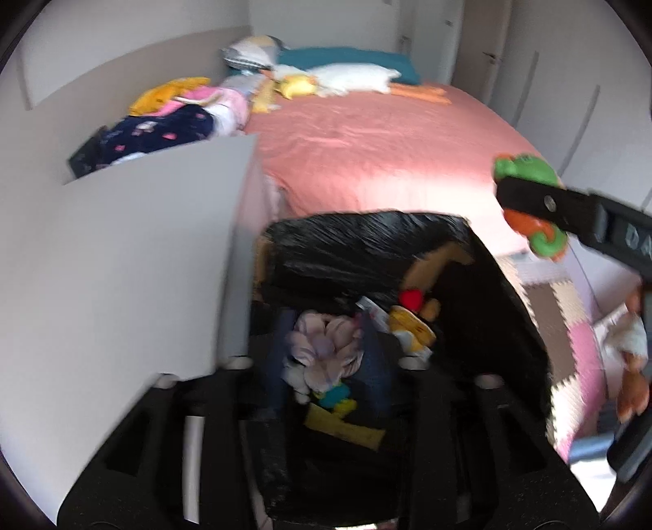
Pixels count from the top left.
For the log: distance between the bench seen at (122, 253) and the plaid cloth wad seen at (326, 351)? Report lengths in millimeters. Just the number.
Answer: 233
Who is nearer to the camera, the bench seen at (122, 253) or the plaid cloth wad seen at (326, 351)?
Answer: plaid cloth wad
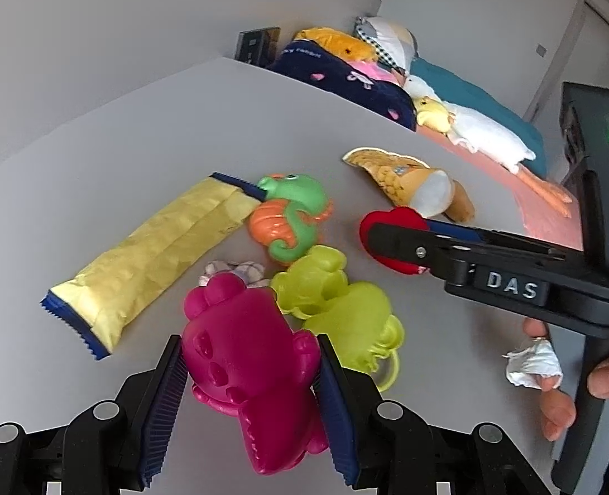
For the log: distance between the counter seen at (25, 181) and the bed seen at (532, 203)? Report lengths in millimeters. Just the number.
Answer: 1721
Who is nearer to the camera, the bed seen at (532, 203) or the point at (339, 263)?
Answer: point at (339, 263)
